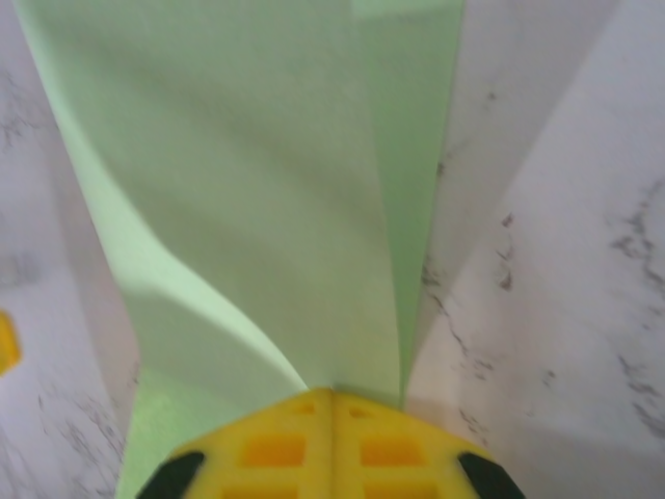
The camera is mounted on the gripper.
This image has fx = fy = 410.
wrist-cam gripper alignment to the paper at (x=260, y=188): 0.7 in to the left; 1.8 in up
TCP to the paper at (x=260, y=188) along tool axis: 0.8 in
